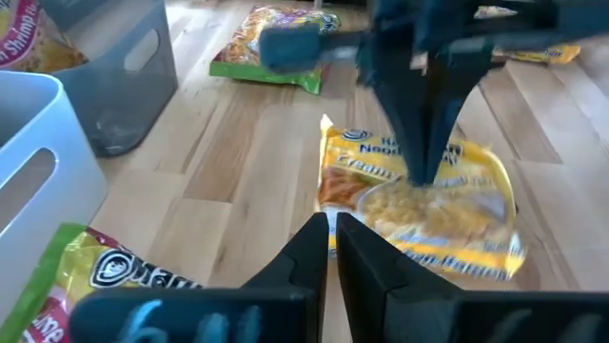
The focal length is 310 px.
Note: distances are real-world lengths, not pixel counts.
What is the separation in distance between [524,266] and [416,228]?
0.288 feet

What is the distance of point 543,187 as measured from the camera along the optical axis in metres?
0.242

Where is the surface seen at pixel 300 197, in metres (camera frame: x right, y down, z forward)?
(-0.005, 0.017, 0.229)

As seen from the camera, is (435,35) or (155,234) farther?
(155,234)

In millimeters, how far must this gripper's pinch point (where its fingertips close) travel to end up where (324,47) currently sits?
98

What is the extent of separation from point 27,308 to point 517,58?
1.600 feet

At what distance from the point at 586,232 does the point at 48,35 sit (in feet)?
1.531

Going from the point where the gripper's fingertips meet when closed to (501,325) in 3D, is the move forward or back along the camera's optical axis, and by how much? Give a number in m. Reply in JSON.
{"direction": "back", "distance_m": 0.073}

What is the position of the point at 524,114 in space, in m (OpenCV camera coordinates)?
(0.216, -0.059, 0.301)

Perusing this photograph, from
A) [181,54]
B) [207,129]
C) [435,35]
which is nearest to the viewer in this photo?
[435,35]

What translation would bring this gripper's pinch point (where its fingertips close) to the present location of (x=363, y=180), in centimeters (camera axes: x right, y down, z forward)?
(2.6, -1.5, 8.5)

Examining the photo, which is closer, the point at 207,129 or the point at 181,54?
the point at 207,129

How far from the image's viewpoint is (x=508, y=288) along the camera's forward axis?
7.40 inches

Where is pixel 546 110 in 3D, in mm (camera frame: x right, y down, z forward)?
(242, -65, 307)

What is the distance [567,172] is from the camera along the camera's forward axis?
252mm

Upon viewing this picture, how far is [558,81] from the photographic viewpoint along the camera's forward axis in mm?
341

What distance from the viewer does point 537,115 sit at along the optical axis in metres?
0.301

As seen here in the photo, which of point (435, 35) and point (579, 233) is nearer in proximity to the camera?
point (435, 35)

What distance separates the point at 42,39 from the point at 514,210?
395 millimetres

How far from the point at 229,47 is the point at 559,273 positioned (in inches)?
13.00

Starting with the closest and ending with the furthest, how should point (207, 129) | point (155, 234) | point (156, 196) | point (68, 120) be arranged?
point (68, 120), point (155, 234), point (156, 196), point (207, 129)

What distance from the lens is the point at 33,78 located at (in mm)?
176

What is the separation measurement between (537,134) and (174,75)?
351mm

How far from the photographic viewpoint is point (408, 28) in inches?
6.19

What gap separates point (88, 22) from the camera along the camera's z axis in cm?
39.7

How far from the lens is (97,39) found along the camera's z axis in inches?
14.57

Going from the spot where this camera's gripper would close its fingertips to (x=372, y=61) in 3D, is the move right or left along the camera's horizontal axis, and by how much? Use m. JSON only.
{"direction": "right", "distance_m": 0.024}
